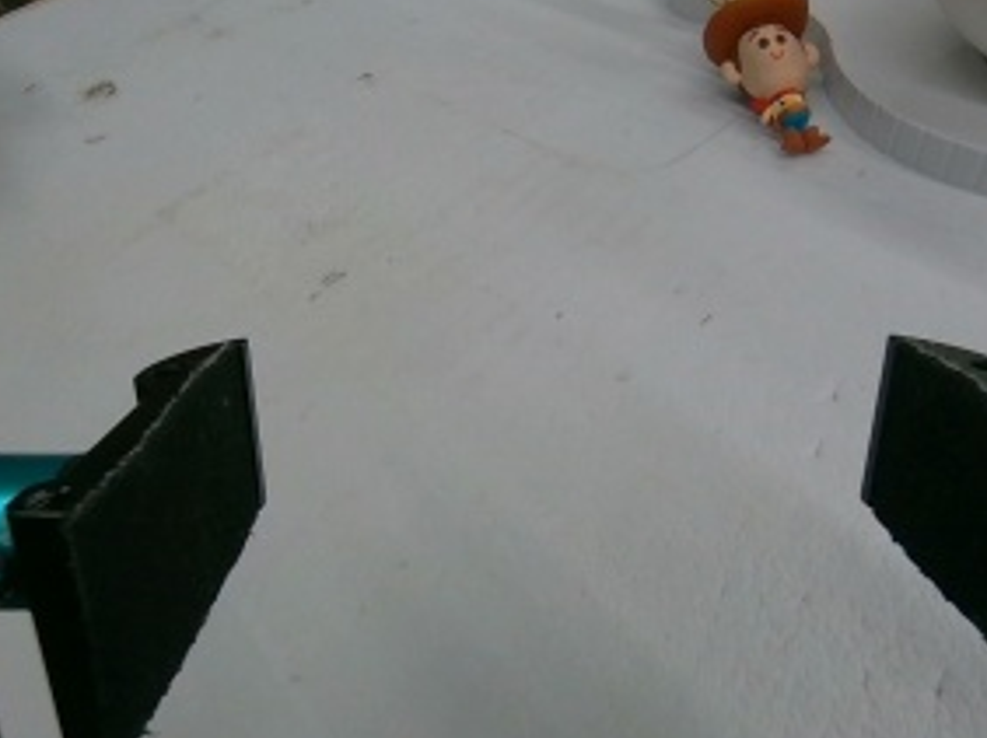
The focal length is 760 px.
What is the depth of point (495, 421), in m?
0.212
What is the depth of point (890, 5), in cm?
30.7
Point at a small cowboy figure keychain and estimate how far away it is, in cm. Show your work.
Location: (757, 47)
Endpoints: (704, 48), (802, 36)
Apparent size = √((802 − 704)² + (48 − 36)²) = 99 px
Physical size ≈ 3.6 cm
Depth = focal length × physical size ÷ apparent size = 760 × 3.6 ÷ 99 = 27.6 cm
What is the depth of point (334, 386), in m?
0.231
